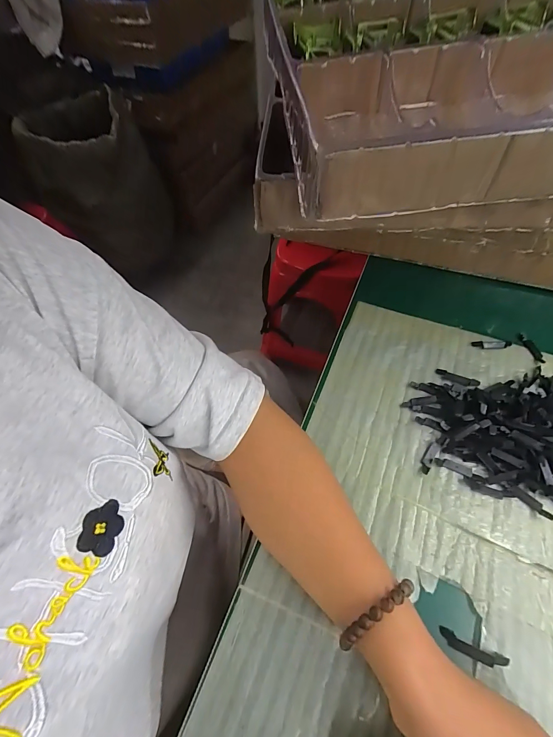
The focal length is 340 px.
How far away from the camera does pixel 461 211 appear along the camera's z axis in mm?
288

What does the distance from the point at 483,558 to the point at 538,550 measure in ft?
0.145

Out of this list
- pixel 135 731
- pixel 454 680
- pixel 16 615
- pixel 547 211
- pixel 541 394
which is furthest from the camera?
pixel 541 394

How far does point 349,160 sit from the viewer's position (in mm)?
210

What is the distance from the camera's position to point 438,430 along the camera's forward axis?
1.054 feet

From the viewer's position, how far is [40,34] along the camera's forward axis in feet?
3.554

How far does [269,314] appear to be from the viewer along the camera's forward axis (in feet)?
3.517

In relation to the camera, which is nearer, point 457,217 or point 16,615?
point 16,615

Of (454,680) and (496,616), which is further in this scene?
(496,616)

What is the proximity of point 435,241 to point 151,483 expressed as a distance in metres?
0.379

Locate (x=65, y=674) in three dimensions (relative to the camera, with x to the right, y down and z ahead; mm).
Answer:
(-107, 155, 170)

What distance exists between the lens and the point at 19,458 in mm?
164

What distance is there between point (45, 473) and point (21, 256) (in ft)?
0.380

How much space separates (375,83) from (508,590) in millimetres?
448

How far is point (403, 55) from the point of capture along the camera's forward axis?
10.82 inches

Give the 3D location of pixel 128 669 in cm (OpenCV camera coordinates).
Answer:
(-9.9, 20.1, 22.3)

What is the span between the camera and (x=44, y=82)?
1232mm

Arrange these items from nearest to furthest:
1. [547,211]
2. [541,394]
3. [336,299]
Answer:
[547,211]
[541,394]
[336,299]

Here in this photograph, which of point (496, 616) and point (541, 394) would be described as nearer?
point (496, 616)

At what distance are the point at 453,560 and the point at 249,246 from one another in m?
1.511

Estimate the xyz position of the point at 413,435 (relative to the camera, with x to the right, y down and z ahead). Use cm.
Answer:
(13.1, 6.5, 32.2)

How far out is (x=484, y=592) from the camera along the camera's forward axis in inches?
9.98

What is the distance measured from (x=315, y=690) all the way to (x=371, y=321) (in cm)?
33.4
